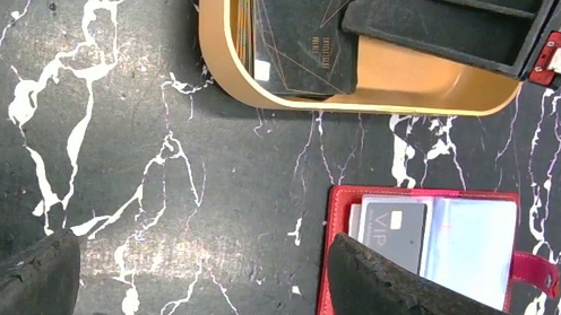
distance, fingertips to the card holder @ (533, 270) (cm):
29.4
